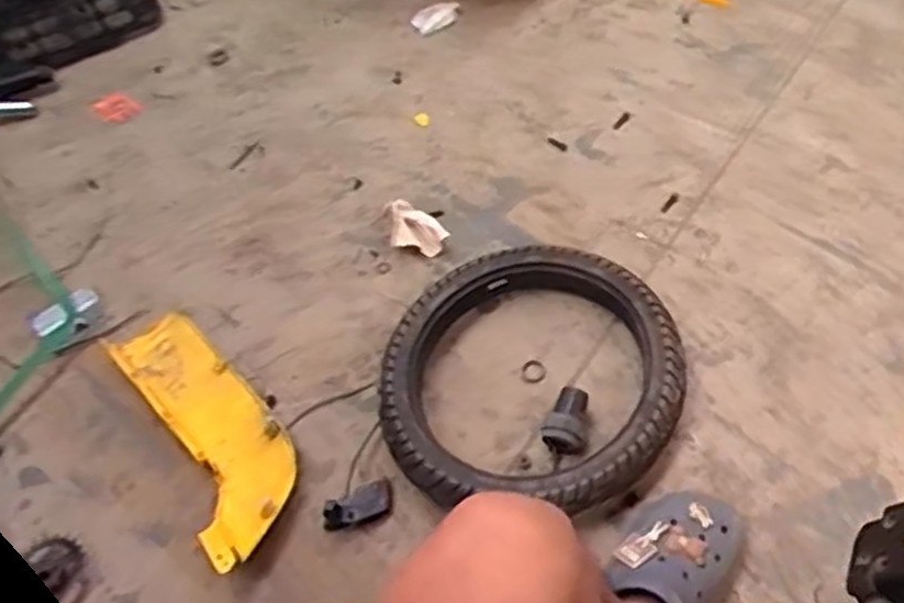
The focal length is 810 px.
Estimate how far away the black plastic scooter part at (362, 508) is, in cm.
92.0
